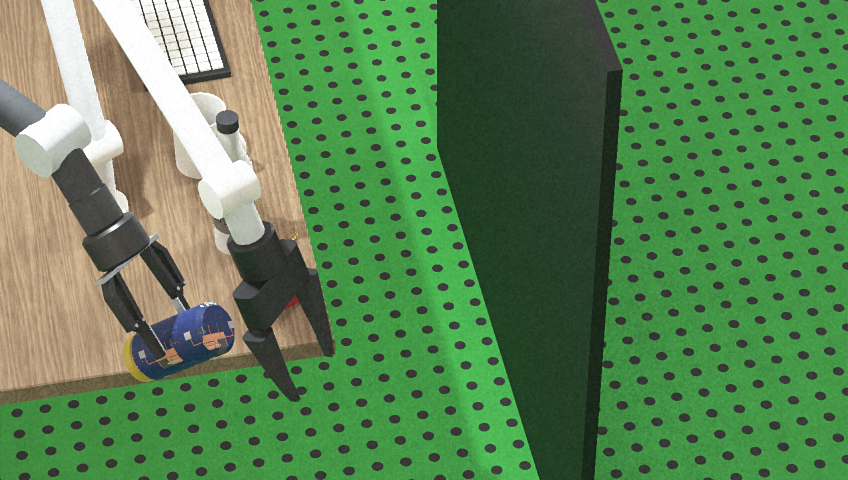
Looking at this photo, what's the depth of the point at 156,349? Report lengths in feet.
9.4 feet
Kindly provide the distance between the point at 152,26 and the jar at 181,342. Report lengths in feet.
3.5 feet
The jar at 181,342 and the point at 219,238: which is further from the camera?
the point at 219,238
What distance is the point at 90,103 from the camera at? Report lengths in feet.
11.1 feet
